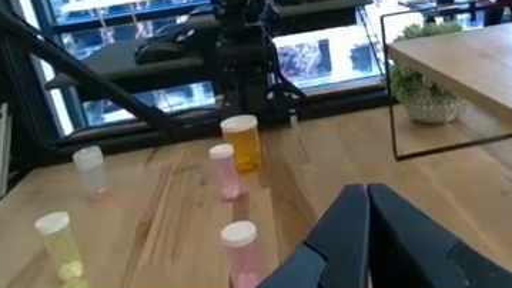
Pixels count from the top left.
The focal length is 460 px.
1. Is the gripper currently left of the pink bottle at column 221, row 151?
Nope
2. Would the fingertips end up beyond the pink bottle if the gripper moved forward exactly 70 cm?
Yep
